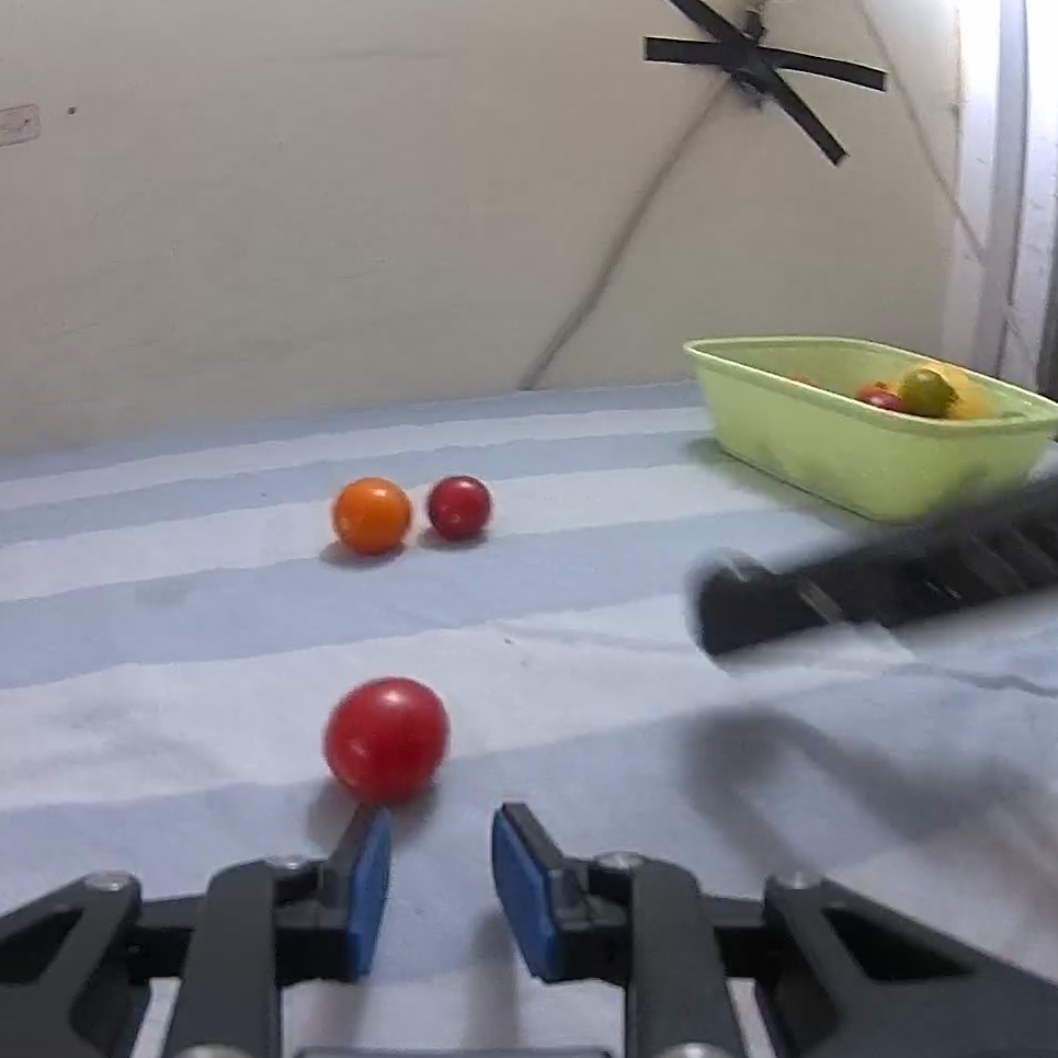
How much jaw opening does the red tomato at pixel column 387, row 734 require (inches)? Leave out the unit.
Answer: 1.1
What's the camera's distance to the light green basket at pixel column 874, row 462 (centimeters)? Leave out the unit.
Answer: 30.4
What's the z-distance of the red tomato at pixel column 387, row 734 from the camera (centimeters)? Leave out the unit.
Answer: 17.9
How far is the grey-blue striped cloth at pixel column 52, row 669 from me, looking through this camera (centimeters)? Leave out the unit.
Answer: 24.0
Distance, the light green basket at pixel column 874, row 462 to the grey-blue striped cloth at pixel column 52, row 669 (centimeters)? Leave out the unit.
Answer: 32.2
